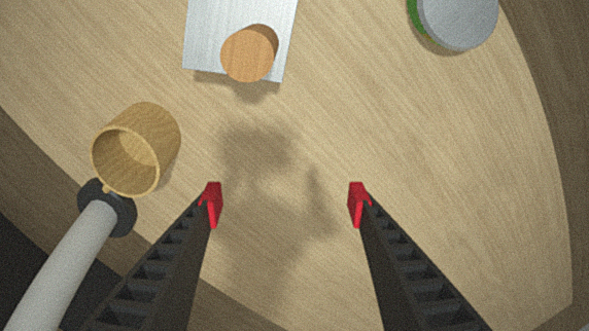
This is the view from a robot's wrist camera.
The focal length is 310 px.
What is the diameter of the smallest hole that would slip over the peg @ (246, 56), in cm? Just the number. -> 3.0
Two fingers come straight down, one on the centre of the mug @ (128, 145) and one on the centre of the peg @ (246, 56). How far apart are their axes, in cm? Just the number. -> 16.8
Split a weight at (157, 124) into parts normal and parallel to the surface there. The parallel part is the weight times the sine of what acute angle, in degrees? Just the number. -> 90
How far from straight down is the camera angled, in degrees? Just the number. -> 30
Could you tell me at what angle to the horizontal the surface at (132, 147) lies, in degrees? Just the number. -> 1
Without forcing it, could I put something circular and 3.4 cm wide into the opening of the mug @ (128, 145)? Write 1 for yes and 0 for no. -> 1
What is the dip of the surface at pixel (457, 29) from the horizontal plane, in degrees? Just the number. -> 0
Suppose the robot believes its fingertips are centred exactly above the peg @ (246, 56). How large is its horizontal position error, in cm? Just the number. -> 5.6
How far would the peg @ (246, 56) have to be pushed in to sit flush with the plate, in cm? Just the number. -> 5.4
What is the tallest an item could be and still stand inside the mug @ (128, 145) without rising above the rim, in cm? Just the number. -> 5.8
